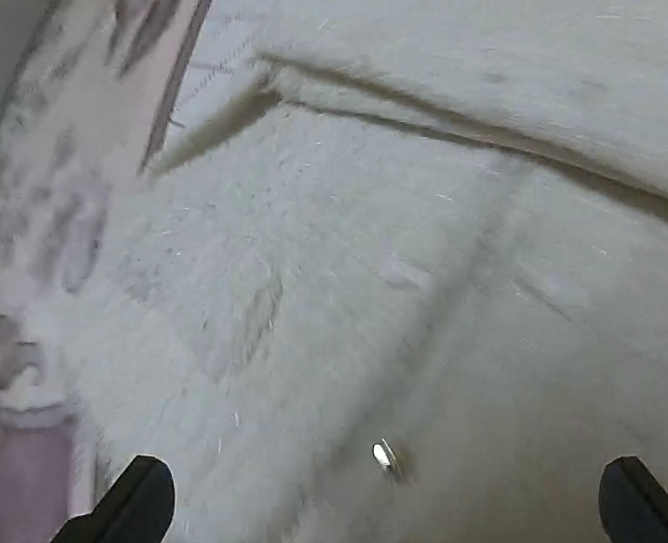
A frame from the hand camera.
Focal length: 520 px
Input: Compute the depth of pixel column 429, row 349 in camera coordinates. Measure in inches. Roughly is fine. Leave out the unit.
Output: 9
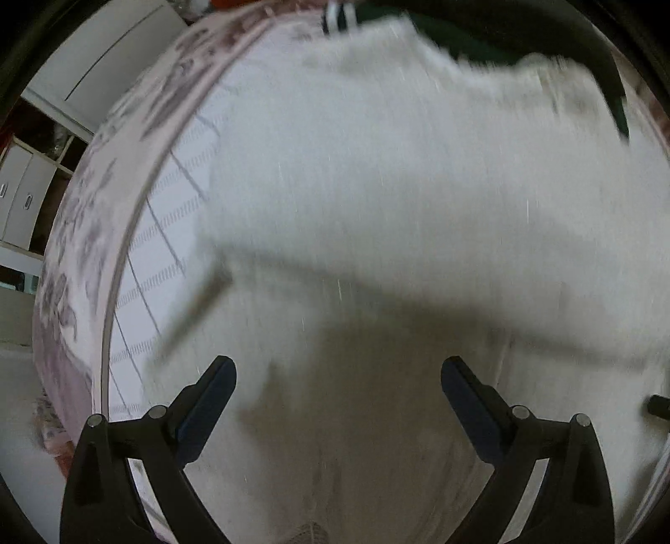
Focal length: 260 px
Input: Compute the depth of pixel column 382, row 358 in camera coordinates. Measure in inches. Roughly is fine. Leave out the unit.
Output: 6
